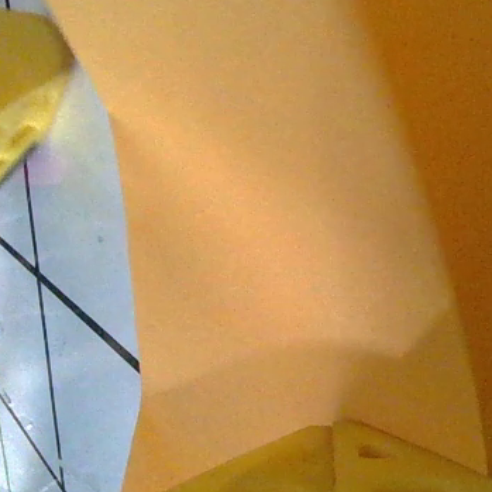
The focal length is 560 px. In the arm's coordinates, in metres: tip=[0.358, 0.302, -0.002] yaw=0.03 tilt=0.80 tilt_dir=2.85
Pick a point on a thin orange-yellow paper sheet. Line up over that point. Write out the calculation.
Thin orange-yellow paper sheet: pixel (296, 306)
Where the gripper would land: (337, 453)
Error right in the image: about -0.008 m
Error up in the image: about 0.025 m
Image right, in the arm's axes = (cos(yaw), sin(yaw)) = (cos(0.03), sin(0.03)) = (1.000, 0.030)
Image up, in the arm's axes = (-sin(yaw), cos(yaw)) = (-0.030, 1.000)
Move = error right * image right + error up * image up = -0.008 * (1.000, 0.030) + 0.025 * (-0.030, 1.000) = (-0.009, 0.025) m
New position = tip + move = (0.358, 0.302) + (-0.009, 0.025) = (0.349, 0.327) m
Distance to move = sqrt((-0.009)^2 + 0.025^2) = 0.027 m
Already lined up (within 0.02 m)? 0.027 >= 0.02, so no
